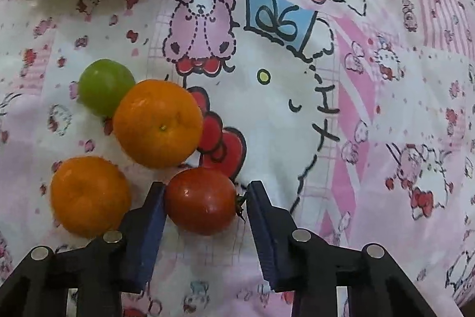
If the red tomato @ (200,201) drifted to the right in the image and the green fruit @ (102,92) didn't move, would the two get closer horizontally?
No
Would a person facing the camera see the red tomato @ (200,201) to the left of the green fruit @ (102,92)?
Yes
